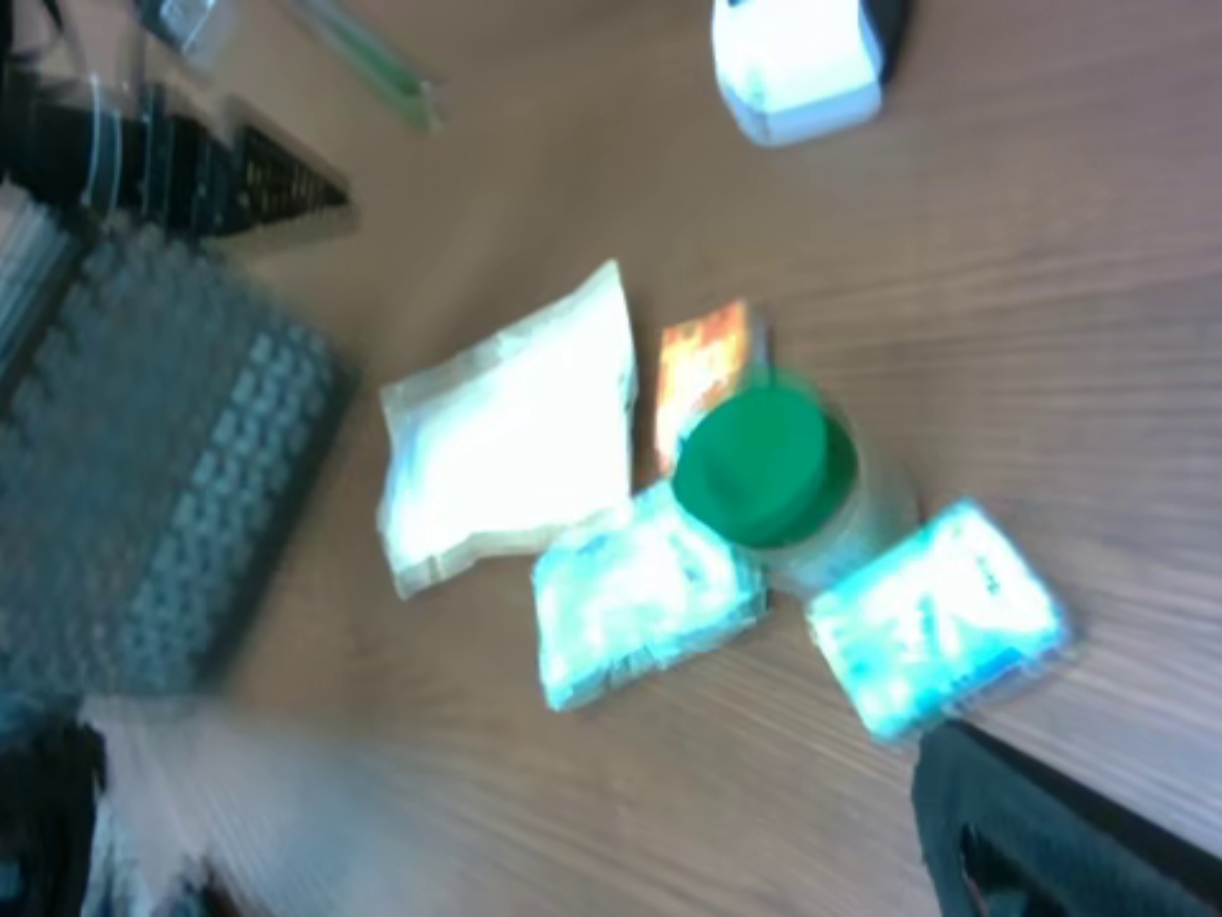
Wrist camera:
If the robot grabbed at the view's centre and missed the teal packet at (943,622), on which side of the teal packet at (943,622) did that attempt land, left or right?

left

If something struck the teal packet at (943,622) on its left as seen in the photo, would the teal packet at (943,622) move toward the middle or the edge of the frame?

the edge

